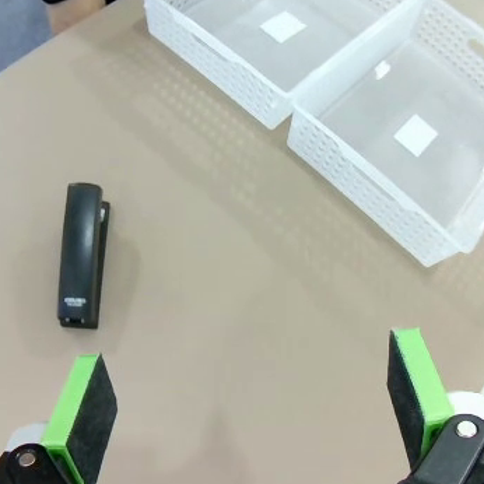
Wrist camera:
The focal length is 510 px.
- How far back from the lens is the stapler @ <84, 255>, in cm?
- Around 39.8 centimeters
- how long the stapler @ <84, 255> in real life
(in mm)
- Around 119 millimeters
